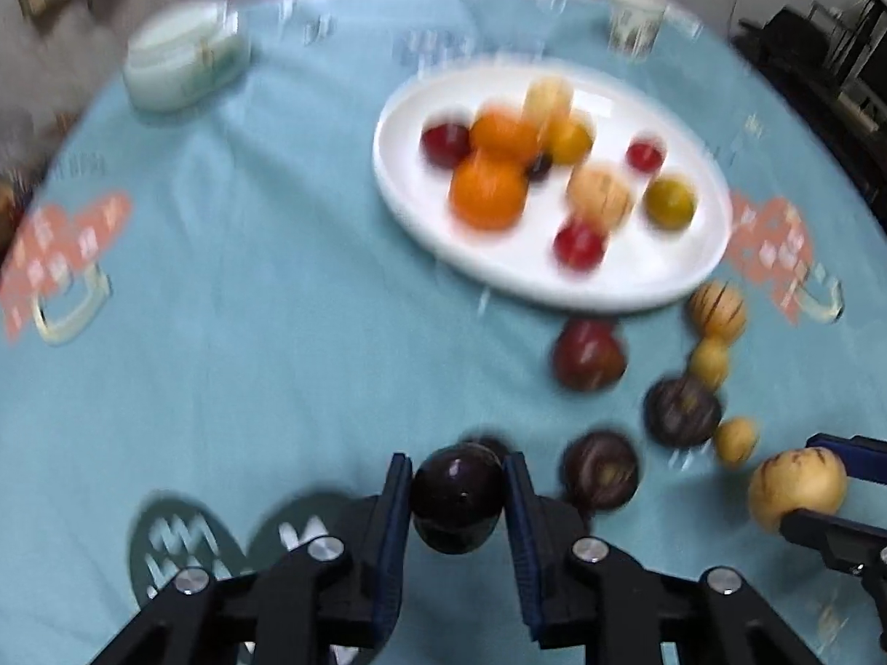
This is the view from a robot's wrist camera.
The red tomato at (647, 153) is the target. Which way does the dark red round fruit at (445, 143) have to move in the image to reach it, right or left?
right
Toward the red tomato at (647, 153), does the small dark fruit at (599, 466) need to move up or down in the image?
up
Given that the dark red round fruit at (445, 143) won't move, must the small dark fruit at (599, 466) go left or right to reach it?
left
right or left: where does the orange at (490, 190) have to go to get to the red tomato at (647, 153)?
right
